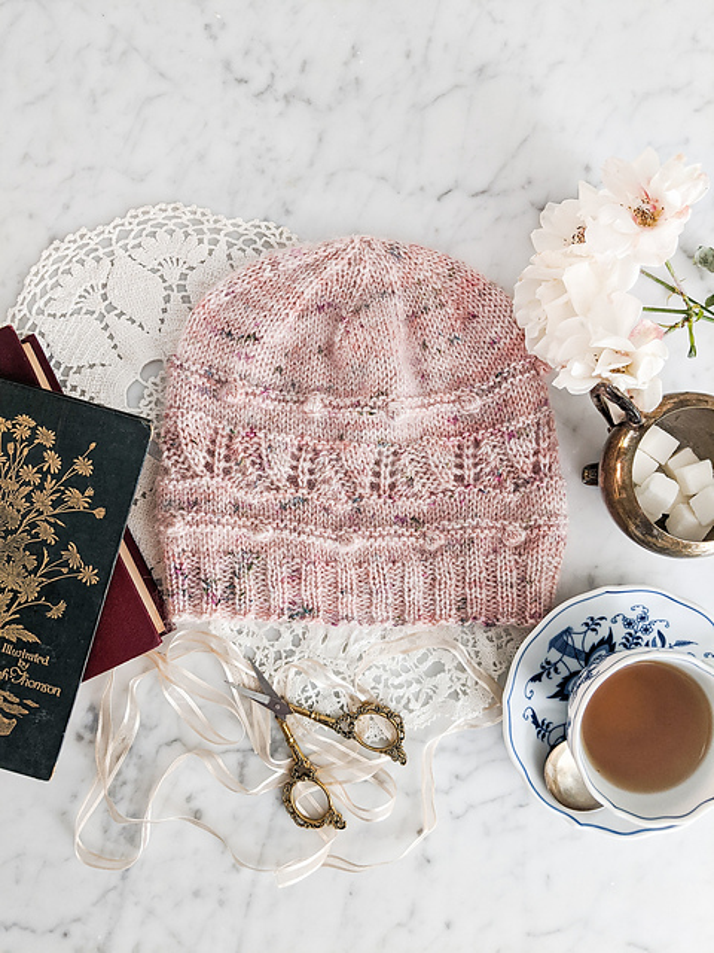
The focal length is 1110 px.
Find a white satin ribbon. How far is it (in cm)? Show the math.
Position in the image: (259, 737)
Edge pixels: (95, 758), (497, 719)
Span in pixels = sqrt((497 - 95)^2 + (758 - 719)^2) = 404 px
True span: about 22.7 cm
Depth = focal length * true span / span in pixels = 1110 * 22.7 / 404 = 62.4 cm
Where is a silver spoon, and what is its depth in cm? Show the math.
Position in the image: (567, 781)
Edge pixels: (552, 749), (583, 809)
Span in pixels = sqrt((583 - 552)^2 + (809 - 749)^2) = 68 px
True span: about 3.7 cm
Depth = focal length * true span / span in pixels = 1110 * 3.7 / 68 = 60.4 cm
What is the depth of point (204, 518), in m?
0.605
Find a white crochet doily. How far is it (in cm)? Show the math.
Position in the image: (133, 311)
Edge pixels: (130, 526), (174, 204)
Span in pixels = sqrt((174 - 130)^2 + (526 - 204)^2) = 325 px
True span: about 18.1 cm
Depth = focal length * true span / span in pixels = 1110 * 18.1 / 325 = 61.8 cm
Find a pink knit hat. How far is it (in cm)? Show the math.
Position in the image: (359, 445)
Edge pixels: (171, 380), (564, 517)
Span in pixels = sqrt((564 - 171)^2 + (517 - 380)^2) = 416 px
True span: about 22.7 cm
Depth = focal length * true span / span in pixels = 1110 * 22.7 / 416 = 60.6 cm
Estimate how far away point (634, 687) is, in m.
0.593
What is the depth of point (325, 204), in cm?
62.4
